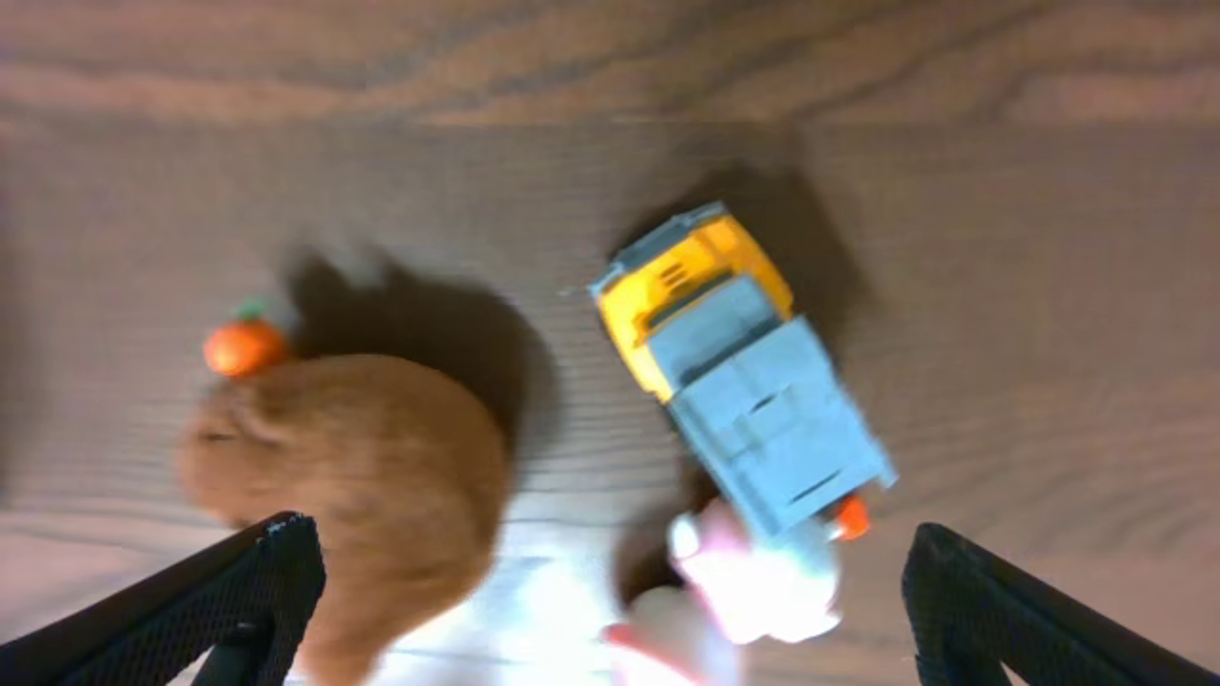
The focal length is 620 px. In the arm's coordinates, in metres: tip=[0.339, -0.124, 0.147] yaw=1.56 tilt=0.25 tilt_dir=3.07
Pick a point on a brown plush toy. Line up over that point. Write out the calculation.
Brown plush toy: at (349, 439)
Where the gripper would land: (600, 357)
Offset right in the picture ≈ -0.078 m
Offset up in the picture ≈ -0.013 m
Picture right, in the arm's axes = (cos(yaw), sin(yaw)) = (cos(1.56), sin(1.56)) = (0.011, 1.000)
Picture up, in the arm's axes = (-sin(yaw), cos(yaw)) = (-1.000, 0.011)
Move = offset right × picture right + offset up × picture up = -0.078 × (0.011, 1.000) + (-0.013) × (-1.000, 0.011) = (0.012, -0.078) m
Target = tip + move = (0.339, -0.124) + (0.012, -0.078) = (0.351, -0.202) m
Distance to move = √(0.012² + (-0.078)²) = 0.079 m
Lined up before the move (within 0.02 m)? 0.079 ≥ 0.02, so no
